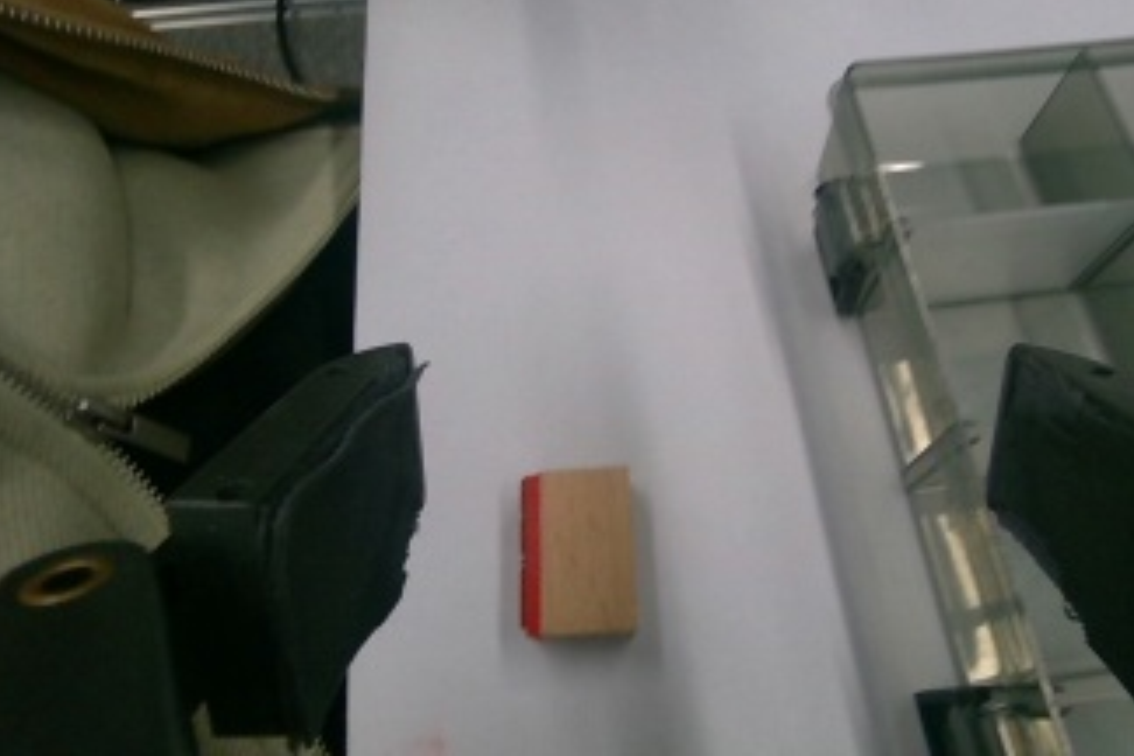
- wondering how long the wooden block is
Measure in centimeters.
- 3.4 centimetres
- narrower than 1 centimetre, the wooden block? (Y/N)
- N
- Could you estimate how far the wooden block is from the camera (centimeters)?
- 16.0 centimetres
